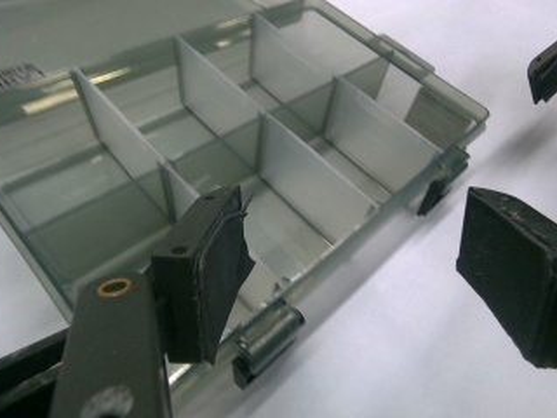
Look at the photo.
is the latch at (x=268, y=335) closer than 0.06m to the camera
nope
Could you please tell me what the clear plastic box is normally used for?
Storing and sorting small items
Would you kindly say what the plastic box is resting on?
A plain white surface
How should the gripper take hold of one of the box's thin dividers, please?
Gently, by its top edge
